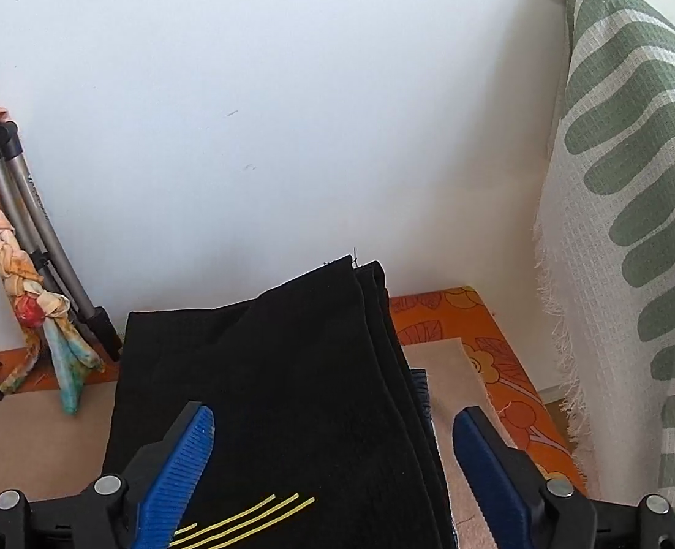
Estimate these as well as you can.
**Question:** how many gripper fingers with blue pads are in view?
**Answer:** Two blue-padded fingers are in view.

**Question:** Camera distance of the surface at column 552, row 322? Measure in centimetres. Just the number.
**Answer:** 32.2

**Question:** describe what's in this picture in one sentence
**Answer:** A two-fingered gripper is open over a folded black cloth with yellow lines, lying on beige and orange patterned fabric by a pale wall, with a green and white fringed textile on the right and metal poles with a braided cloth on the left.

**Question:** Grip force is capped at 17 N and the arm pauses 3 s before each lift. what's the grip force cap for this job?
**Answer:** 17 N

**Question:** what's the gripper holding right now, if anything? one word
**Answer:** Nothing

